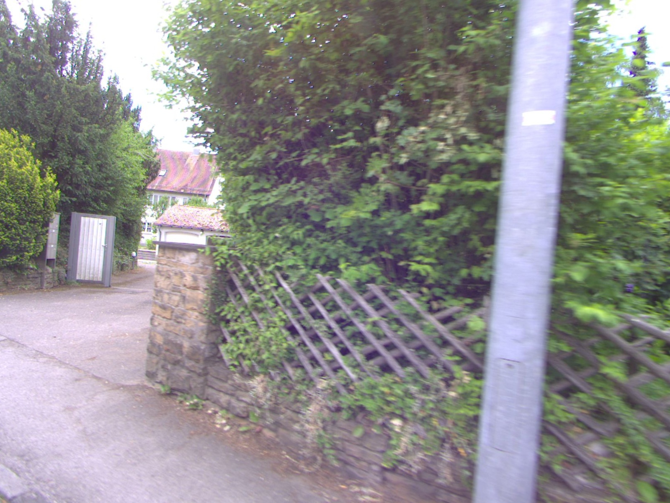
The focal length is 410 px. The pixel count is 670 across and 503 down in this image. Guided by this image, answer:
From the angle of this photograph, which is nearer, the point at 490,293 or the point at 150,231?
the point at 490,293

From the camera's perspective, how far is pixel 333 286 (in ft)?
10.2

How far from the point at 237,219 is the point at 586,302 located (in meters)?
2.75

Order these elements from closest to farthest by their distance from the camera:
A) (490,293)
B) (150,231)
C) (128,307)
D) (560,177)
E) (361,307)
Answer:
(560,177) → (361,307) → (490,293) → (128,307) → (150,231)

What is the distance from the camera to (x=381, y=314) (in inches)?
103

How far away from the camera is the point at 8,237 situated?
788 centimetres

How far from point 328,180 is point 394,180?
88 centimetres

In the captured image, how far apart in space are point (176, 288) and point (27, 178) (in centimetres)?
670

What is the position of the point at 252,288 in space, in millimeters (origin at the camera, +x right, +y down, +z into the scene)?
(-674, 292, 3354)

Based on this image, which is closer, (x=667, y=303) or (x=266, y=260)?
(x=266, y=260)

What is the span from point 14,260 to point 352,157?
8054 millimetres

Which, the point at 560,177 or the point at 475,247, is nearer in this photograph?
the point at 560,177

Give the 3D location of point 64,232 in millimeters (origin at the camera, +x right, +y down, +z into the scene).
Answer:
(-7705, -507, 11567)

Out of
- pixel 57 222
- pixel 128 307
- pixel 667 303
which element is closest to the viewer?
pixel 667 303

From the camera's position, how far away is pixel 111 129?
11.6 metres

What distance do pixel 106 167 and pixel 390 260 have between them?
11.6 meters

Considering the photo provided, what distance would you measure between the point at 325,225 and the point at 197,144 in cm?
150

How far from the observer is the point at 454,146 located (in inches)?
94.4

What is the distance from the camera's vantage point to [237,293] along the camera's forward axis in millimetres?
3471

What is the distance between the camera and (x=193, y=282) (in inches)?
138

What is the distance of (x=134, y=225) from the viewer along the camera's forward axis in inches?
702

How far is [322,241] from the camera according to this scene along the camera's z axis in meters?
3.25

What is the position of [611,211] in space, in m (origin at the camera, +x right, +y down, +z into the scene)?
(1.40, -0.19, 2.15)
